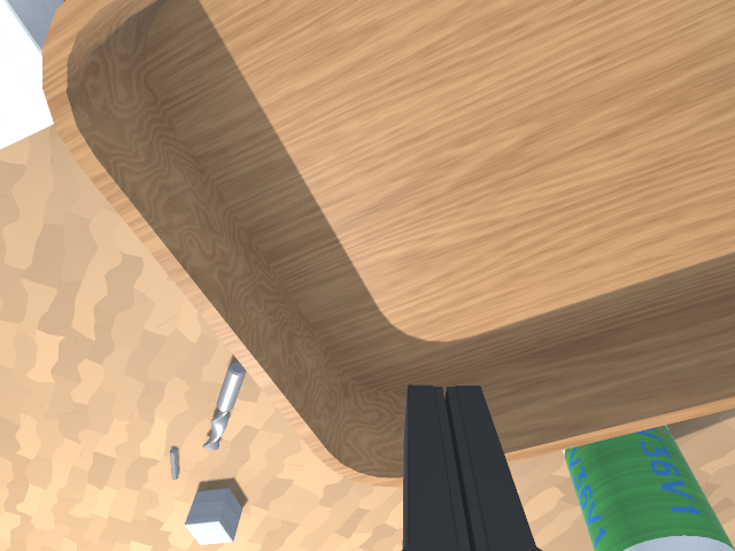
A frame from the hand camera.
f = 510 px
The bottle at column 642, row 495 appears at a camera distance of 25.8 centimeters.
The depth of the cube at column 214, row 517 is 36.5 centimeters.
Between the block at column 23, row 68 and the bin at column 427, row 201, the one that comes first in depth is the block.
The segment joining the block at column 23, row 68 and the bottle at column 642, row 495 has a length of 33.5 centimeters.
